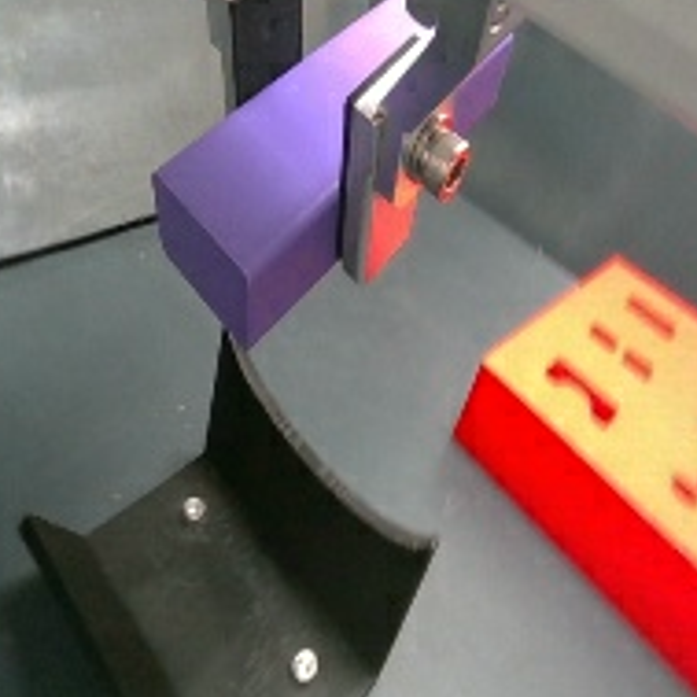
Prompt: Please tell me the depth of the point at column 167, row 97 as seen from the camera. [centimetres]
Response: Estimated at 44.7cm.

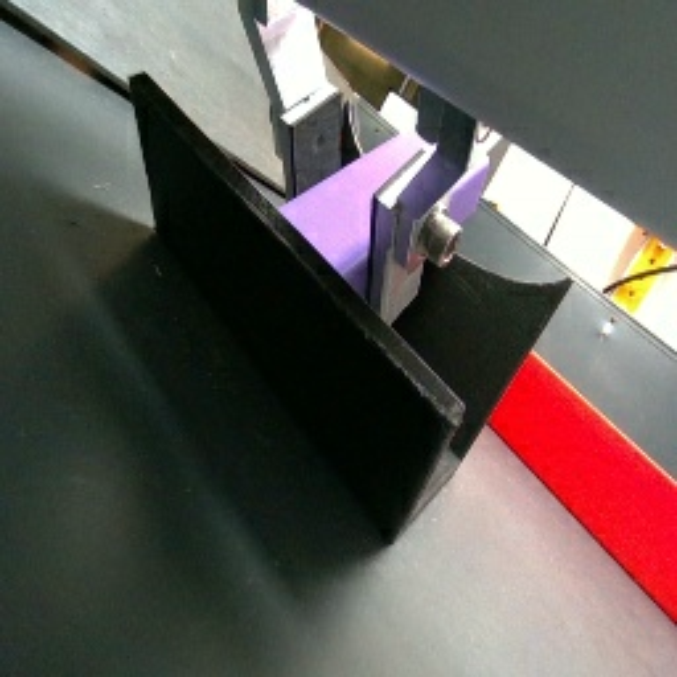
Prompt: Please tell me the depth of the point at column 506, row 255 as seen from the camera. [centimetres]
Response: Estimated at 57.7cm.

